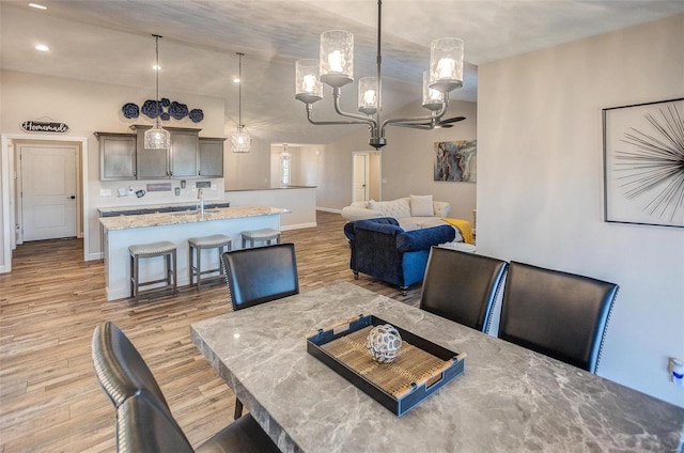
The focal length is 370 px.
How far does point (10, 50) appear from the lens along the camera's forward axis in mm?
4641

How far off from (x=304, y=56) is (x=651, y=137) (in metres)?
3.69

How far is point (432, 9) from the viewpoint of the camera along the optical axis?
204cm

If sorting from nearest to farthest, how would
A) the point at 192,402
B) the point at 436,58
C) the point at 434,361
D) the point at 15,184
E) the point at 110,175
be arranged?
the point at 434,361 → the point at 436,58 → the point at 192,402 → the point at 110,175 → the point at 15,184

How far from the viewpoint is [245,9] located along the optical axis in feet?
9.50

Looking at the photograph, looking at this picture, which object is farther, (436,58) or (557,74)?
(557,74)

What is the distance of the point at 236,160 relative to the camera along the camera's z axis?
1070 cm

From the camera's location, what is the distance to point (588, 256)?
239cm

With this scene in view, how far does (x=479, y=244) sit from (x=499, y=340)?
1.53 metres

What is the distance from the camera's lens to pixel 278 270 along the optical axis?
87.7 inches

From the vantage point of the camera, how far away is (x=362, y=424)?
1.02 metres

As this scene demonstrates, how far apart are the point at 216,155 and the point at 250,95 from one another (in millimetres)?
1526

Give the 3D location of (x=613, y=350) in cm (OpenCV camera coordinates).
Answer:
(172, 79, 233)

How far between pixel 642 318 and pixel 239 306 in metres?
2.37

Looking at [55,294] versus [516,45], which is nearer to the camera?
[516,45]

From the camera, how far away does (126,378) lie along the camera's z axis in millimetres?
841

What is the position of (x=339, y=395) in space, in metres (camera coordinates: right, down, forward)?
(-0.01, 0.53, 1.15)

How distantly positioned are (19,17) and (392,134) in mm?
7890

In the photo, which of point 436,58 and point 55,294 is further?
point 55,294

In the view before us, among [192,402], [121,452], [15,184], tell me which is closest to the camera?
[121,452]

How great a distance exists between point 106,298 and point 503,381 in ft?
14.5

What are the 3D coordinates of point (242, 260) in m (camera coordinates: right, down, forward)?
(-0.57, 0.19, 2.10)

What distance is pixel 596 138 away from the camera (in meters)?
2.30
